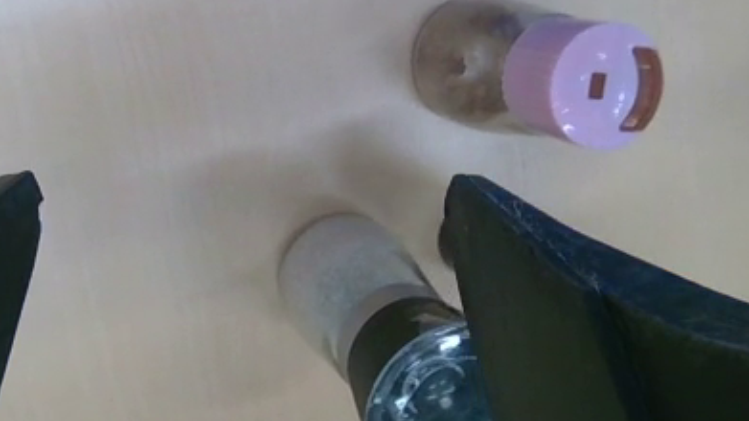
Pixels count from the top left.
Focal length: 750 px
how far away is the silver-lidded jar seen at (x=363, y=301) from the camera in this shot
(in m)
0.286 m.
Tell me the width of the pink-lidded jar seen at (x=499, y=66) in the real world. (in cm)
4.6 cm.
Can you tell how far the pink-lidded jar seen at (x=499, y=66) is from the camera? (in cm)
29.5 cm.
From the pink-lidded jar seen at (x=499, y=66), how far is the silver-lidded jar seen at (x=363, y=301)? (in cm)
10.6 cm.
